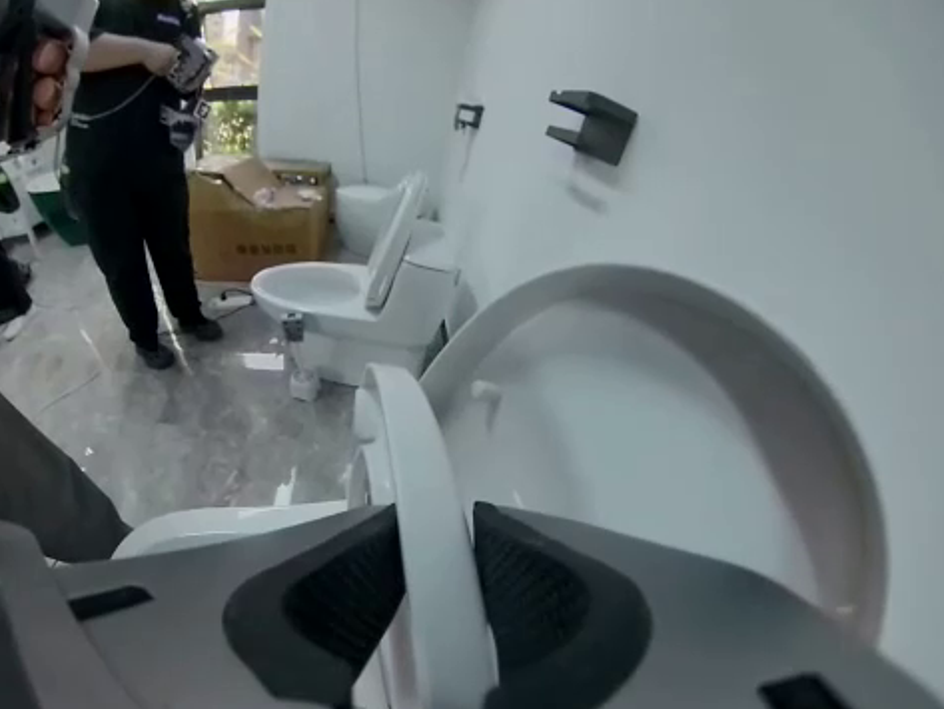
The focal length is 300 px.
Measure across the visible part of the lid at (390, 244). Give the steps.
Physical span: about 43.9 cm
Endpoints: (367, 306), (418, 174)
Apparent span = sqrt((418 - 367)^2 + (306 - 174)^2) = 142 px
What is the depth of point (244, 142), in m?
1.969
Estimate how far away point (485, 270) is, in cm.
102.4
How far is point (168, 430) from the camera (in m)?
0.870
